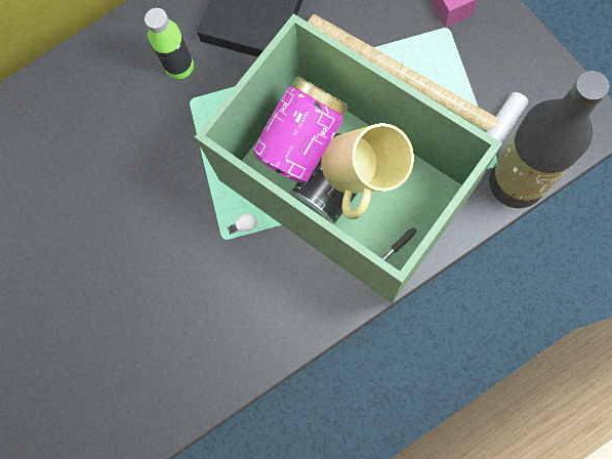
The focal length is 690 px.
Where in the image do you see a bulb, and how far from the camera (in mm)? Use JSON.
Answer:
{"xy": [243, 223], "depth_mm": 946}

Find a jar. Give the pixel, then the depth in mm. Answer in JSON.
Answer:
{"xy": [299, 130], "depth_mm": 834}

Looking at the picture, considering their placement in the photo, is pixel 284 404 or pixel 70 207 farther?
pixel 284 404

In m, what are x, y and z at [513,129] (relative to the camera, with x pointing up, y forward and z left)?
(0.141, 0.983, -0.291)

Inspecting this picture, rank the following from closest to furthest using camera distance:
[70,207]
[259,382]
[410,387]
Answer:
[259,382]
[70,207]
[410,387]

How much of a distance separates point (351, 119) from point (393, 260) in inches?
8.47

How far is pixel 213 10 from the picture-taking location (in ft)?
3.364

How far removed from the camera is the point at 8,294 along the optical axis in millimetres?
966

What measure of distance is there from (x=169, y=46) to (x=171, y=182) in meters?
0.192

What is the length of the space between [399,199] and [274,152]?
0.214 m

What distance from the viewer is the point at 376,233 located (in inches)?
37.54

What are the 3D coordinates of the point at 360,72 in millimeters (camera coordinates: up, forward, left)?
(195, 856, -67)

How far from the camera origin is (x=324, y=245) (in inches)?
34.84

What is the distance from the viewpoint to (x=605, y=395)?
847mm

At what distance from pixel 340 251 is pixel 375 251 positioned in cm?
11.3

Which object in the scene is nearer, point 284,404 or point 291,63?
point 291,63

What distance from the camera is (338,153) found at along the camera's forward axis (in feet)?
2.741

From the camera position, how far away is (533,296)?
1737mm

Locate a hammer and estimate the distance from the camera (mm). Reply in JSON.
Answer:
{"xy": [431, 87], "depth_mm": 977}

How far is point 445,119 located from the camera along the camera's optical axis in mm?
819
